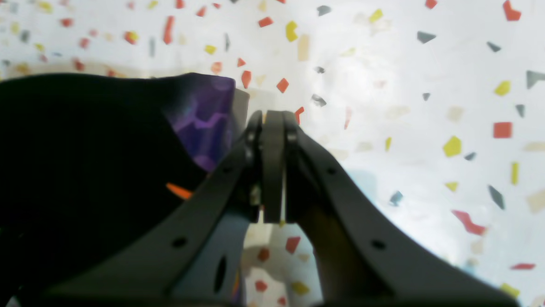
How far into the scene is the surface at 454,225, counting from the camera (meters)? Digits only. 0.149
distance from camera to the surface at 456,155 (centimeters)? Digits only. 14.6
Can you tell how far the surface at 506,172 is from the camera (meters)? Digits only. 0.139
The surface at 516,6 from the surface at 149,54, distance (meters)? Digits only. 0.235
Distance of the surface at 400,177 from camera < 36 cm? Yes.
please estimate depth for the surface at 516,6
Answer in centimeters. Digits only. 13.1
